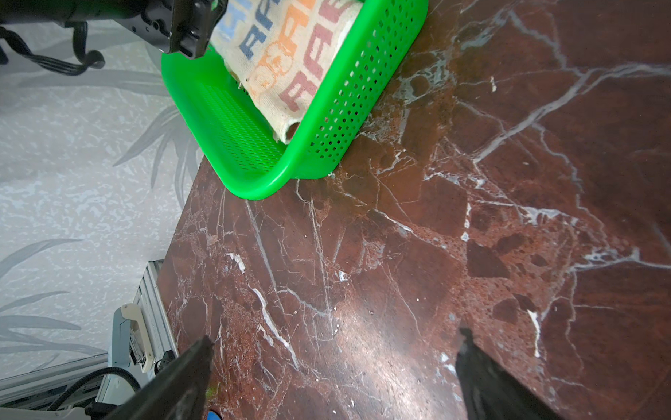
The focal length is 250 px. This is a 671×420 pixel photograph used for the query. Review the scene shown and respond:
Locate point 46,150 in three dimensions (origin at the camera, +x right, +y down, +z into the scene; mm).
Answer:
(-454, -88, 377)

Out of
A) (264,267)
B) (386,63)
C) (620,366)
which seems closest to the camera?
(620,366)

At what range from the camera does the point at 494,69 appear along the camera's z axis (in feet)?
0.637

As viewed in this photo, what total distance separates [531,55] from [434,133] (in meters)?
0.079

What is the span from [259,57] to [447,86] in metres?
0.217

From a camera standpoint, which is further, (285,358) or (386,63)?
(285,358)

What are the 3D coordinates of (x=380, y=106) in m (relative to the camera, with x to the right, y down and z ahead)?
(0.045, -0.098, 0.251)

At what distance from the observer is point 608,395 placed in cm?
14.3

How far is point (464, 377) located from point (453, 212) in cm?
13.3

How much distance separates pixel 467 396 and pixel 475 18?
0.823ft

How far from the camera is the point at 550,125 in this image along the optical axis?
171mm

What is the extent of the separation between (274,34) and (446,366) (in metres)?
0.357

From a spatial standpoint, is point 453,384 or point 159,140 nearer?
point 453,384

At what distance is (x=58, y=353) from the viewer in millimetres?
554

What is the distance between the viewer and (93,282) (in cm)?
52.4

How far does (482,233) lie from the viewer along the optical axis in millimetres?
188

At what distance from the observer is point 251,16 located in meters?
0.318

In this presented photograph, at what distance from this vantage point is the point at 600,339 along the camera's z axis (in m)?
0.147

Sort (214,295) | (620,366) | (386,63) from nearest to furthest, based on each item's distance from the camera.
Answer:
(620,366) < (386,63) < (214,295)

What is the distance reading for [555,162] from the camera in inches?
6.58

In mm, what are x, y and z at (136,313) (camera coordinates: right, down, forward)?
(-451, 219, 548)

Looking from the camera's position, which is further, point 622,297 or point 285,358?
point 285,358

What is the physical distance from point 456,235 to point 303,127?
0.142m
